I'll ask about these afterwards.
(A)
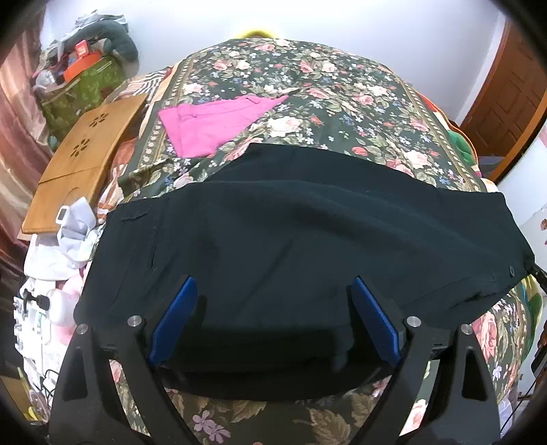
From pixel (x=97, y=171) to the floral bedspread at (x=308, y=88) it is 505 millimetres.
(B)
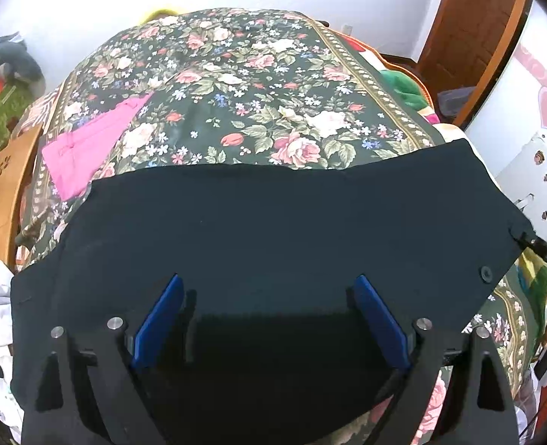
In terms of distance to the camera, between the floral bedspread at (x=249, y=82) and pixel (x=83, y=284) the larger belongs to the floral bedspread at (x=249, y=82).
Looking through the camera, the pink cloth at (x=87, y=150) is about 299 millimetres away.
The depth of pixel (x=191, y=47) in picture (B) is 434 millimetres.
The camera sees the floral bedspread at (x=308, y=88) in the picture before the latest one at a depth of 376 millimetres.
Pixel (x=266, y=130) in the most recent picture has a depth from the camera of 280 millimetres.
